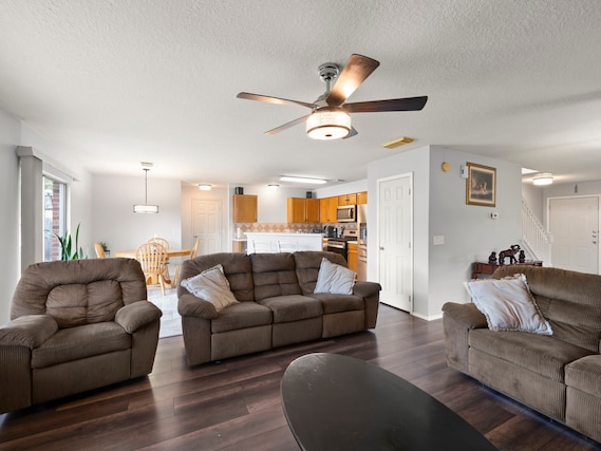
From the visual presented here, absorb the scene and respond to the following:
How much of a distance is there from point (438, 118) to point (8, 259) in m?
4.54

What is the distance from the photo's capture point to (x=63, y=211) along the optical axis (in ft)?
14.9

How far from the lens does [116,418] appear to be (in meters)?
1.88

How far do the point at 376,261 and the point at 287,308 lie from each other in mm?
2441

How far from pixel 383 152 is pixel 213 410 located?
12.9 ft

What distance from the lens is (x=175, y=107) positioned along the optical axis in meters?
2.65

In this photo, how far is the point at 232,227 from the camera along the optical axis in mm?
7876

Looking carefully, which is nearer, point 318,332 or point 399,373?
point 399,373

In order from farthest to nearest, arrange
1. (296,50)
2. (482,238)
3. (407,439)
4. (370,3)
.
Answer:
1. (482,238)
2. (296,50)
3. (370,3)
4. (407,439)

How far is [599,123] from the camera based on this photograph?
3195mm

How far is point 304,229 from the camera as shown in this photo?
8706mm

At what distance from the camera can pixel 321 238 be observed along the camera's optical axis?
585cm

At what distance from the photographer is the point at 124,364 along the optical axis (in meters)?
2.22

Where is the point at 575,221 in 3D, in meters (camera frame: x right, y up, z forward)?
(6.87, 0.11, 7.37)

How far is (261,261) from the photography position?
360 centimetres

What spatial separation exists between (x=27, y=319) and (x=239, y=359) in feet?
5.70

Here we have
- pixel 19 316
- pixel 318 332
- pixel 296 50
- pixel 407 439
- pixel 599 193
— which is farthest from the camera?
pixel 599 193

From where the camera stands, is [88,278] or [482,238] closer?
[88,278]

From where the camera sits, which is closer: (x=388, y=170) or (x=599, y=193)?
(x=388, y=170)

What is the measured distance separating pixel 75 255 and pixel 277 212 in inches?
204

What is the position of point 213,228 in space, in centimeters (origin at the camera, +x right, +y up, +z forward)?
(-246, -9, 793)

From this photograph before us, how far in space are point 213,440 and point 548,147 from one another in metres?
5.30

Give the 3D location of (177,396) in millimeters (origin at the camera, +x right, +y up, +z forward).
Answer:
(-949, -1319, 2154)
